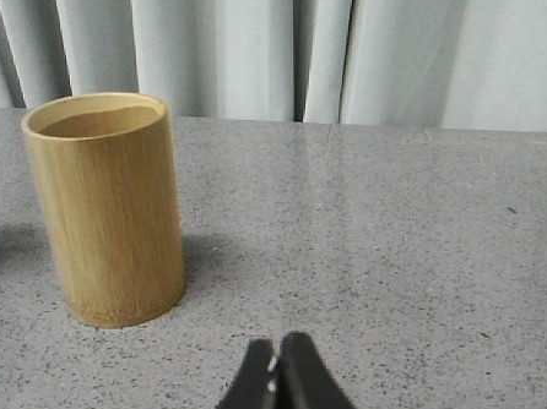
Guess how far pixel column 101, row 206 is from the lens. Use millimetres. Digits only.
338
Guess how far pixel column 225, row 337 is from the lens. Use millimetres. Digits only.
371
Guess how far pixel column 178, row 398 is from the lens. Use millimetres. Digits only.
327
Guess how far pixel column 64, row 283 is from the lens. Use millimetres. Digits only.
382
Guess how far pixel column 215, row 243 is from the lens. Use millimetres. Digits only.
469
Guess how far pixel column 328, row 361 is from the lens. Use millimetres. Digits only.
351
